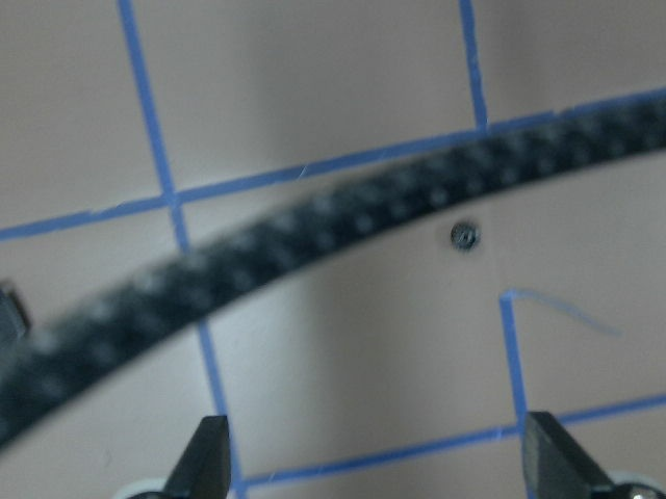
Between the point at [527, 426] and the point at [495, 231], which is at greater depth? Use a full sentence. Checking the point at [527, 426] against the point at [495, 231], the farther from the camera turns out to be the point at [495, 231].
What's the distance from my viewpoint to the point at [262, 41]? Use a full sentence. The point at [262, 41] sits 35.3 centimetres from the camera.
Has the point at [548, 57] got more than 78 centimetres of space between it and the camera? no
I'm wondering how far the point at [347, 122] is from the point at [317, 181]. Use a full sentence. In the real scene, the point at [317, 181] and the point at [347, 122] are separated by 4.9 centimetres, point to point.
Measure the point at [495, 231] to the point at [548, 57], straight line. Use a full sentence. As the crow flies, the point at [495, 231] to the point at [548, 57] is 13.3 centimetres.
